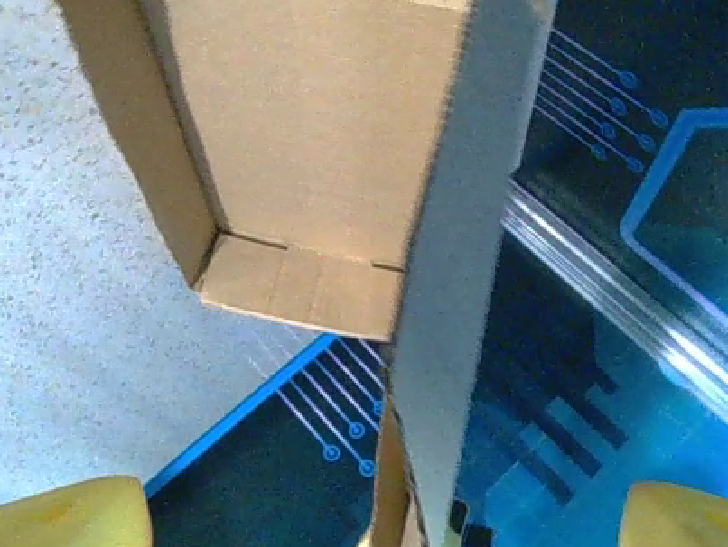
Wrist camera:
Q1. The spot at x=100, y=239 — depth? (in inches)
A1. approximately 15.9 in

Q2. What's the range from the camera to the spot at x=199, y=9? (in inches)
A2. approximately 11.6 in

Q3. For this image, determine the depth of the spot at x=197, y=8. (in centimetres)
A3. approximately 29.4 cm

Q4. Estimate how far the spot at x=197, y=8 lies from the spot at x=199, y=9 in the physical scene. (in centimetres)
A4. approximately 0.1 cm

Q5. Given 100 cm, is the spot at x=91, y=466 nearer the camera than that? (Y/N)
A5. Y

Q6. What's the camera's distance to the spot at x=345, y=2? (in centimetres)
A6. approximately 27.3 cm

